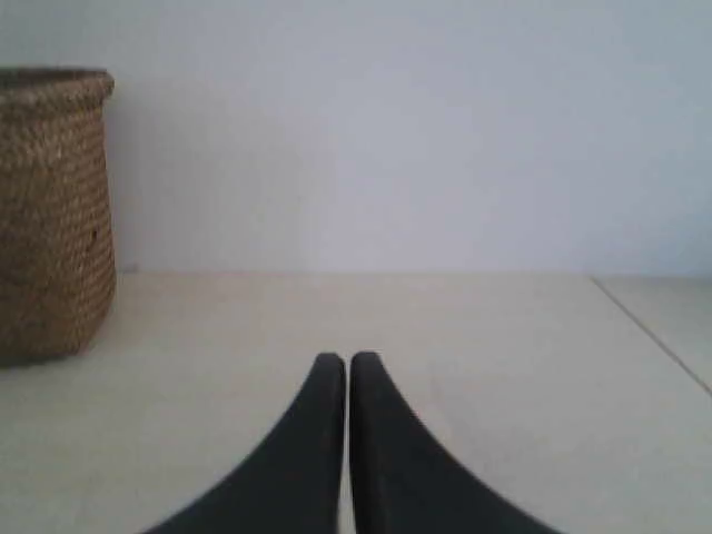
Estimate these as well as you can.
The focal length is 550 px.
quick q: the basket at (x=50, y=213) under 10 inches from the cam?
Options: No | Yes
No
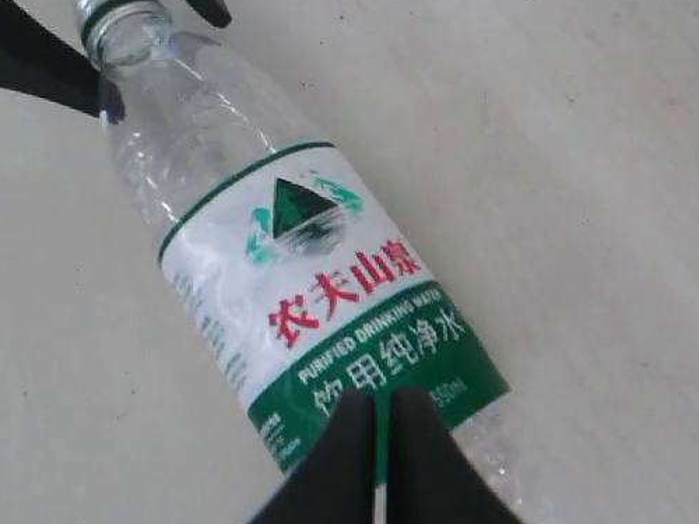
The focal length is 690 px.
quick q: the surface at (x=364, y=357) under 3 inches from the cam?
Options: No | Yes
No
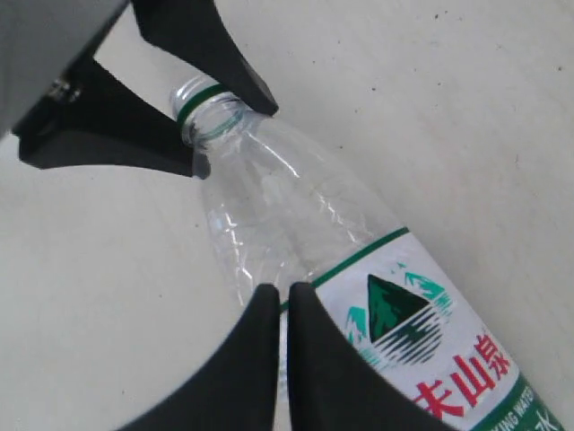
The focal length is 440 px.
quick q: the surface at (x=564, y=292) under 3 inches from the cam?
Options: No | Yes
No
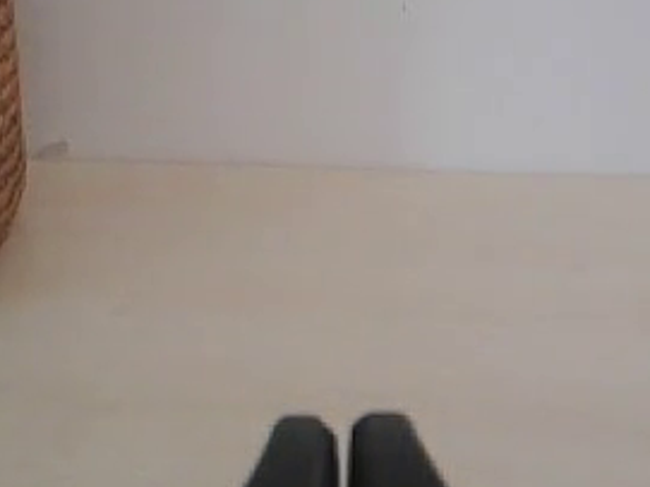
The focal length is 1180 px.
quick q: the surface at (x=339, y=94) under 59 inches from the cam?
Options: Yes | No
Yes
